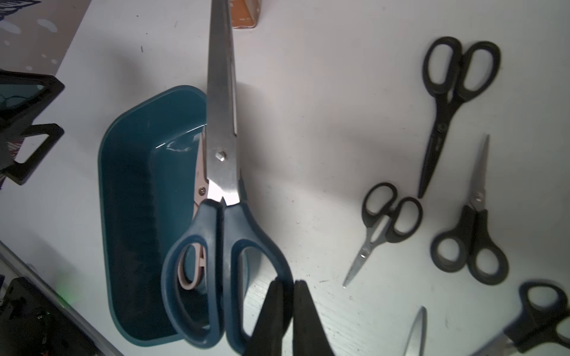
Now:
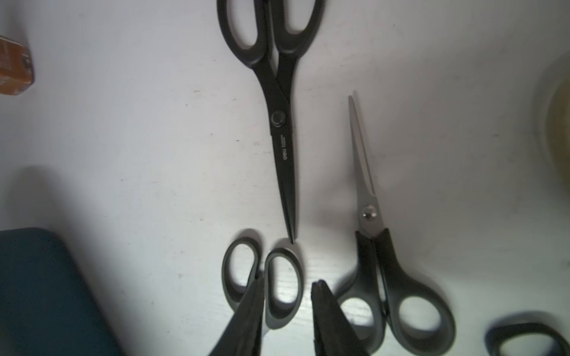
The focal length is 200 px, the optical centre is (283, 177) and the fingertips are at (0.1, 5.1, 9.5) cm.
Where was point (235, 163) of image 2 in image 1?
[397, 140]
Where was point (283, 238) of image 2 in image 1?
[414, 193]
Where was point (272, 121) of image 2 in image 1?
[438, 127]
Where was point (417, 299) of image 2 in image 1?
[490, 252]
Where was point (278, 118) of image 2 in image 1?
[443, 127]
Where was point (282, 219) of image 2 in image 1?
[417, 182]
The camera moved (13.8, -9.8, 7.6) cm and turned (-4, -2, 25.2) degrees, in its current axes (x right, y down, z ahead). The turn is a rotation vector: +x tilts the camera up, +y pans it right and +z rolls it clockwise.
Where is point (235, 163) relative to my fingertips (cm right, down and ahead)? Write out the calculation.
Match in image 1: (397, 140)
Lens distortion: small
Without the rotation = (397, 140) rotated by (4, 2, -25.2) degrees = (378, 76)
Shift in x = 378 - 235 = 143 px
Pixels from centre = 378 - 283 = 95 px
Depth = (focal length × move right - pixels from centre × move ahead) / shift = (200 × 13.8 - 95 × 7.6) / 143 = (2760 - 722) / 143 = 2038 / 143 = 14.3 cm
Right of the camera = (x - centre x) × depth / focal length = (235 - 283) × 14.3 / 200 = -3.4 cm
Down from the camera = (y - centre y) × depth / focal length = (163 - 177) × 14.3 / 200 = -1.0 cm
From the fingertips = (right, down, depth) - fingertips = (-3.4, -1.0, 14.3) - (0.1, 5.1, 9.5) = (-3.5, -6.1, 4.8) cm
Is that point where the fingertips would close? no
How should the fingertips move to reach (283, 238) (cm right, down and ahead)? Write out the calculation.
Match in image 1: (414, 193)
Lens distortion: small
Without the rotation = (414, 193) rotated by (4, 2, -25.2) degrees = (416, 119)
Shift in x = 416 - 283 = 133 px
Pixels from centre = 416 - 283 = 133 px
Depth = (focal length × move right - pixels from centre × move ahead) / shift = (200 × 13.8 - 133 × 7.6) / 133 = (2760 - 1010.8) / 133 = 1749.2 / 133 = 13.2 cm
Right of the camera ≈ 0.0 cm
Down from the camera ≈ 3.7 cm
From the fingertips = (right, down, depth) - fingertips = (0.0, 3.7, 13.2) - (0.1, 5.1, 9.5) = (-0.1, -1.4, 3.7) cm
Is that point where the fingertips would close? no
